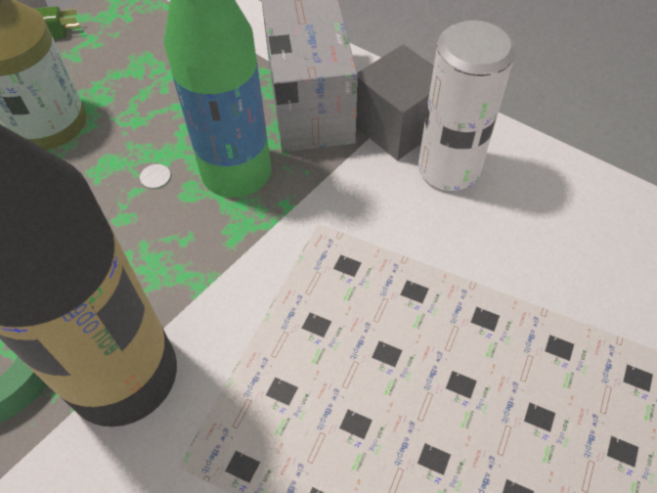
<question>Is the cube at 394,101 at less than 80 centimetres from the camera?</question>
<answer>yep</answer>
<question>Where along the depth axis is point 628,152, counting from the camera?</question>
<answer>139.7 centimetres</answer>
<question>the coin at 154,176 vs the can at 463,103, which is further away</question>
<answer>the coin</answer>
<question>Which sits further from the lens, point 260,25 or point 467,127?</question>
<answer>point 260,25</answer>
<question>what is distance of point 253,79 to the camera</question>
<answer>45.0 centimetres</answer>
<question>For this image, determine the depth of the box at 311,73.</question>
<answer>49.6 centimetres</answer>
